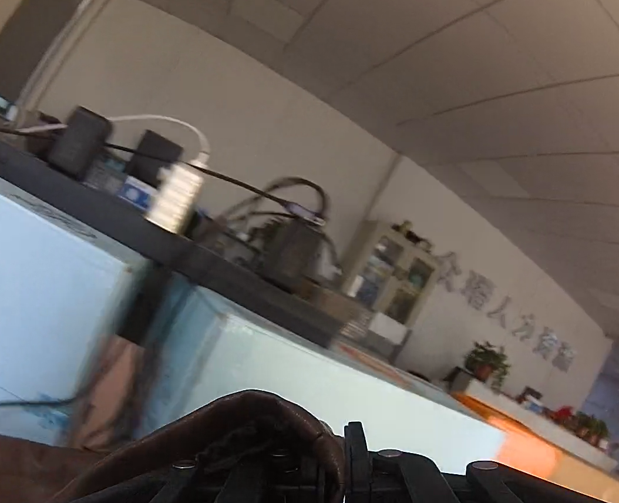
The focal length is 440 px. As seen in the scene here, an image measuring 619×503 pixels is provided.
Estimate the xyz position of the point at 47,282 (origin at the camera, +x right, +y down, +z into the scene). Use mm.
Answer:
(-210, 16, 306)

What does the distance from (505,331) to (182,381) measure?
523.5 centimetres

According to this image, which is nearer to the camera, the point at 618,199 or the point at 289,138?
the point at 618,199

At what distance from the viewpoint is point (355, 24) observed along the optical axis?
8.656 feet

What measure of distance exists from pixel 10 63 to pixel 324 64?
261.3 centimetres

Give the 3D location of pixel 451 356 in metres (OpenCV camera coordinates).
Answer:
(1.598, 1.152, 4.640)

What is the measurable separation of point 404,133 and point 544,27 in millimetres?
2201

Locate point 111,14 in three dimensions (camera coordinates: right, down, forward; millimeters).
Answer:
(-1916, -2358, 3497)

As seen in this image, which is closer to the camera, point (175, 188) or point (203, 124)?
point (175, 188)

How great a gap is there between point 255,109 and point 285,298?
151.40 inches

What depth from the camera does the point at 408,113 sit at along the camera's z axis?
137.65 inches

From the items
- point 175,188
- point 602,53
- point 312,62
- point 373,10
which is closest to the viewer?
point 175,188

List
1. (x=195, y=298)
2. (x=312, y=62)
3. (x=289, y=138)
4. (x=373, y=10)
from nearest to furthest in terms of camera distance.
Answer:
(x=195, y=298) → (x=373, y=10) → (x=312, y=62) → (x=289, y=138)

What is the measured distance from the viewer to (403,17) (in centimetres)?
230.6

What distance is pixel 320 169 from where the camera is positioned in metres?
4.21

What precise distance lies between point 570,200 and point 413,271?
1.67 metres

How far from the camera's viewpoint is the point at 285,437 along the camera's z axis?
98 mm

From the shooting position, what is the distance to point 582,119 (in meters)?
2.15

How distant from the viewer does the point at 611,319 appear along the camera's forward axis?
4886mm

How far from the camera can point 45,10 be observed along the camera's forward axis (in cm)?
267.6

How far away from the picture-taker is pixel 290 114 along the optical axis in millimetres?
4078

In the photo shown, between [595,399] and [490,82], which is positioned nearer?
[490,82]

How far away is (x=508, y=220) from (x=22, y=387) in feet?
15.35
